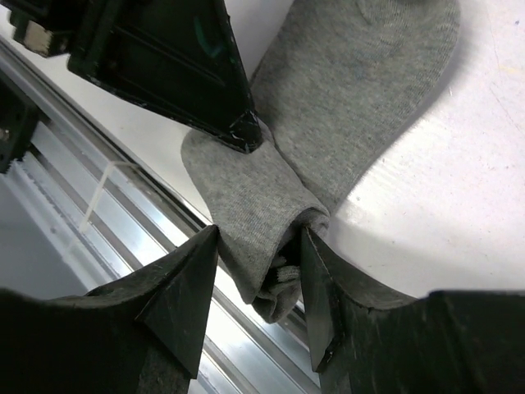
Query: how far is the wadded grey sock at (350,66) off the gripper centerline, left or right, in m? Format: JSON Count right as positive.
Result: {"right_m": 0.044}
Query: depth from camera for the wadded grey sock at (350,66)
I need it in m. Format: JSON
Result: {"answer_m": 0.156}
